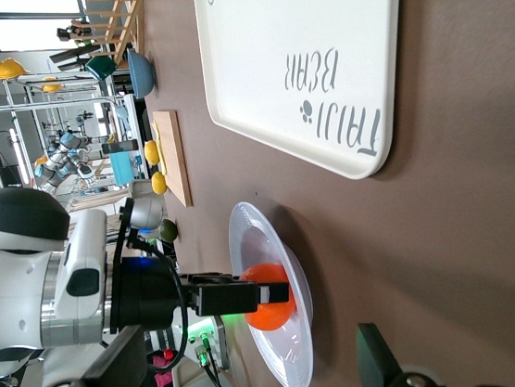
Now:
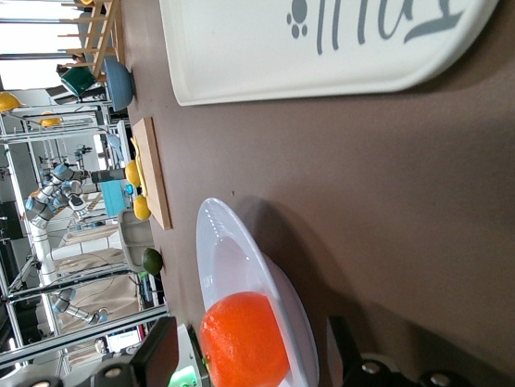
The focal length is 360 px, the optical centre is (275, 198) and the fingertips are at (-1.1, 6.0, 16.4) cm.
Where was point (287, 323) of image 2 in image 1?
[295, 281]
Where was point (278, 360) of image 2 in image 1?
[289, 304]
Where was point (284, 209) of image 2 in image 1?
[294, 212]
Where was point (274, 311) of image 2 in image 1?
[290, 275]
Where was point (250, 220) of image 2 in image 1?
[269, 214]
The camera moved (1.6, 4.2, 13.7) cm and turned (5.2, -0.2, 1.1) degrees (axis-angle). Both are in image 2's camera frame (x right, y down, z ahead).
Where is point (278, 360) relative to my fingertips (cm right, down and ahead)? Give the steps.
Match in image 1: (289, 304)
Lens distortion: small
Without the rotation = (289, 304) rotated by (-5.2, 0.2, -1.1) degrees = (293, 340)
Disparity in y = 340 - 360 = -20 px
Pixels from centre = 340 - 198 = 142 px
Depth = (focal length * move down - pixels from centre * move ahead) / disparity = (360 * 4.2 - 142 * 13.7) / (-20) = (1512 - 1945.4) / (-20) = -433.4 / (-20) = 21.7 cm
Right of the camera = (x - centre x) * depth / focal length = (278 - 275) * 21.7 / 360 = 0.2 cm
Down from the camera = (y - centre y) * depth / focal length = (360 - 198) * 21.7 / 360 = 9.8 cm
Offset = (right, down, depth) - fingertips = (0.2, 9.8, 21.7) - (-1.1, 6.0, 16.4) = (1.3, 3.8, 5.3) cm
Between the fingers? no
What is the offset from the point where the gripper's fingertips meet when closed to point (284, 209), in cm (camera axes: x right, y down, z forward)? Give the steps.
Match in image 1: (294, 212)
Lens distortion: small
Without the rotation = (294, 212) rotated by (-5.2, 0.2, -1.1) degrees = (296, 245)
Disparity in y = 245 - 209 = 36 px
Pixels from centre = 245 - 198 = 47 px
Depth = (focal length * move down - pixels from centre * move ahead) / disparity = (360 * 4.2 - 47 * 13.7) / 36 = (1512 - 643.9) / 36 = 868.1 / 36 = 24.1 cm
Right of the camera = (x - centre x) * depth / focal length = (284 - 275) * 24.1 / 360 = 0.6 cm
Down from the camera = (y - centre y) * depth / focal length = (209 - 198) * 24.1 / 360 = 0.7 cm
Offset = (right, down, depth) - fingertips = (0.6, 0.7, 24.1) - (-1.1, 6.0, 16.4) = (1.7, -5.3, 7.7) cm
Between the fingers? no
